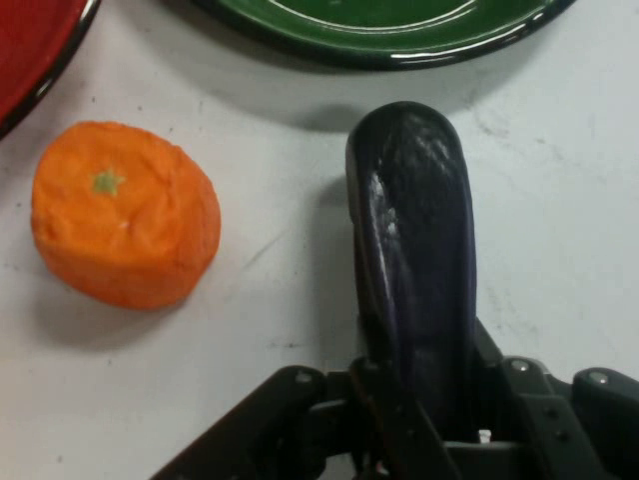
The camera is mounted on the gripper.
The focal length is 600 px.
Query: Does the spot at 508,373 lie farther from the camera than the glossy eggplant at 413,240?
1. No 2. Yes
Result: 1
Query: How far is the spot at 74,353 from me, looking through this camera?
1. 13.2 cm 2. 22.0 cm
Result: 2
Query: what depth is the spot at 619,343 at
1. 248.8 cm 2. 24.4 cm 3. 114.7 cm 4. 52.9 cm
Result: 2
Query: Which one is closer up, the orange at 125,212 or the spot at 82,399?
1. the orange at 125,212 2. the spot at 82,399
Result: 1
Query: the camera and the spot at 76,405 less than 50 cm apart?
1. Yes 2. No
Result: 1
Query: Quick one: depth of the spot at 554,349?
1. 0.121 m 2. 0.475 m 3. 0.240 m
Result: 3
